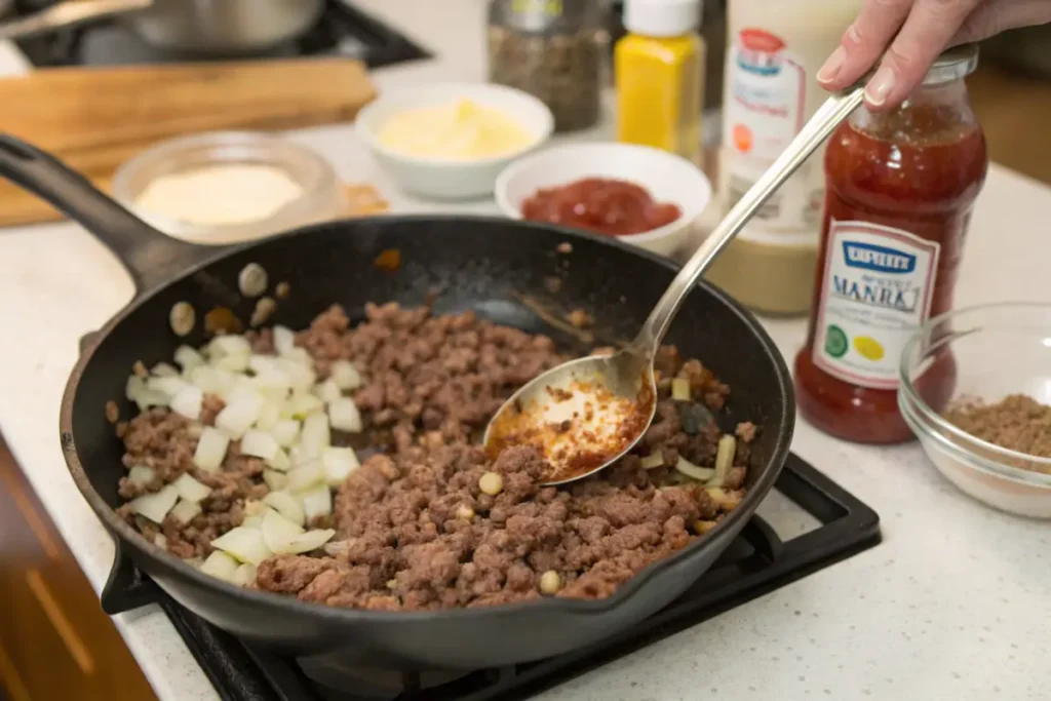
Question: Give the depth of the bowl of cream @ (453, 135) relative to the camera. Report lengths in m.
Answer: Looks like 0.916 m.

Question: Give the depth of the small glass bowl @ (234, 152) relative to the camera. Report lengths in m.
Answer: Looks like 0.905 m.

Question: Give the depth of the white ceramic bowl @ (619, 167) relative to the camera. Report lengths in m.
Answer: Looks like 0.876 m.

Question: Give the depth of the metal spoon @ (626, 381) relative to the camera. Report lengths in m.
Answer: Looks like 0.707 m.

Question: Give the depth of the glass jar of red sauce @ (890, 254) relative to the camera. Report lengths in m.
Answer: Looks like 0.676 m.

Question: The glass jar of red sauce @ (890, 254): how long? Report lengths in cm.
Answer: It comes to about 16.6 cm.

